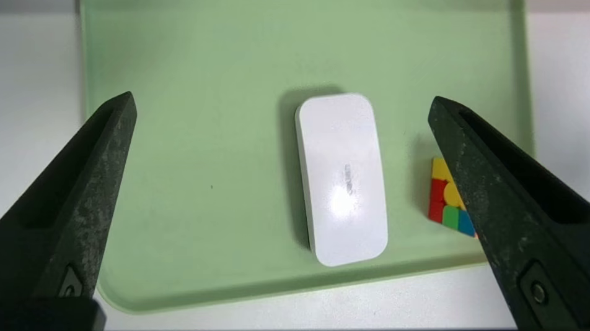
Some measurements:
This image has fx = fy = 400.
In camera coordinates, the white case has a depth of 30cm.
The breadth of the white case is about 6cm.
The object referred to as the white case is roughly 13cm long.
